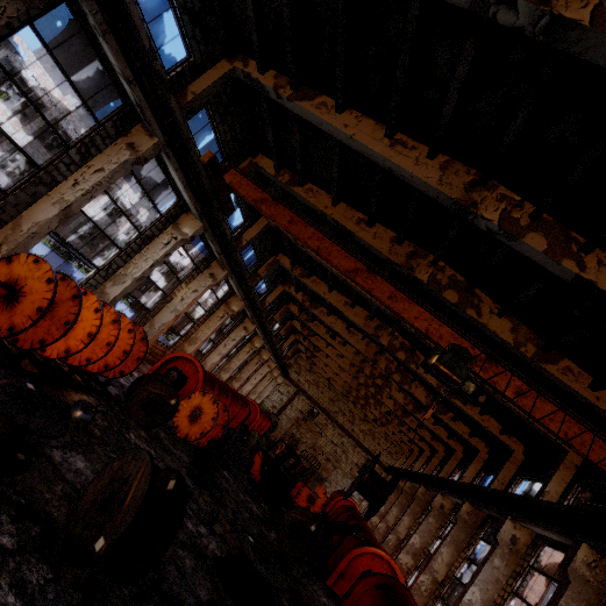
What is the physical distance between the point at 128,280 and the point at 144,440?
6327 millimetres

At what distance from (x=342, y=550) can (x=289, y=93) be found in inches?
685

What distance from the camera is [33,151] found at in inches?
1074

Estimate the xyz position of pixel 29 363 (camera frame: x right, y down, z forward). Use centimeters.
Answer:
(-660, 145, 875)

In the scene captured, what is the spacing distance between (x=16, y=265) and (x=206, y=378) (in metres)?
10.8

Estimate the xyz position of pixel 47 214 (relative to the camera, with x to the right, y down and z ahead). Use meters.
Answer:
(-7.14, -2.47, 10.07)

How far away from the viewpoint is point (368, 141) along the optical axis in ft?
34.3

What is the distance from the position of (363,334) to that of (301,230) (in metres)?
13.6

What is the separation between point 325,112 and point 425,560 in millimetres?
23555

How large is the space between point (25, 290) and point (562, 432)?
14.0 m

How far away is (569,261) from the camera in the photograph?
29.1ft

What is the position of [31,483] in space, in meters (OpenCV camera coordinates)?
(-4.12, 2.73, 5.54)

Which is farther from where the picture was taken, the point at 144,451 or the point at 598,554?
the point at 598,554

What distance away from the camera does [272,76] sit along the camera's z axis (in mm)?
11617

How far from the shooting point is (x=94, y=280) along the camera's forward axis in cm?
1383

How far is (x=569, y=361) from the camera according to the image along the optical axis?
40.9 ft

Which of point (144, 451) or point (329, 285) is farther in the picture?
point (329, 285)

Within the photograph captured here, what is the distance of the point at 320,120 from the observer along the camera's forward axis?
10979 millimetres

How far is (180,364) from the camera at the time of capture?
55.9 ft

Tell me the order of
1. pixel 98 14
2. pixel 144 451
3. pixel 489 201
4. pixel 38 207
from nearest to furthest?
pixel 144 451 → pixel 98 14 → pixel 489 201 → pixel 38 207

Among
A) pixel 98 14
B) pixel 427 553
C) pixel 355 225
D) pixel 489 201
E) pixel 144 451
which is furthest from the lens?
pixel 427 553

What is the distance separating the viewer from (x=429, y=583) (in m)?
17.9
